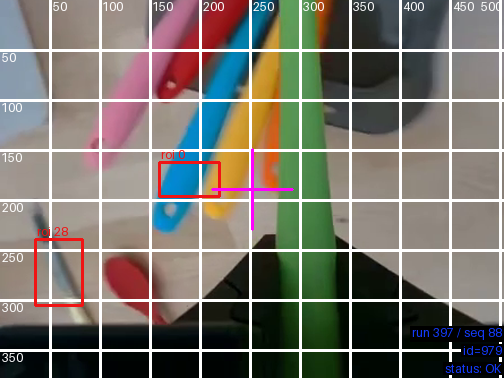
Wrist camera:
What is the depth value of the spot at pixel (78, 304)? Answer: roughly 389 mm
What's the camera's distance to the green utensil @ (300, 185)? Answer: roughly 93 mm
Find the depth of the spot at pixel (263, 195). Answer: roughly 289 mm
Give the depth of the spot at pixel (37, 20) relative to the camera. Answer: roughly 287 mm
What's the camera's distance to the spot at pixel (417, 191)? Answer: roughly 254 mm
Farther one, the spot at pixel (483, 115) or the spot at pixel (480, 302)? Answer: the spot at pixel (480, 302)
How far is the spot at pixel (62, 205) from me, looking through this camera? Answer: roughly 352 mm
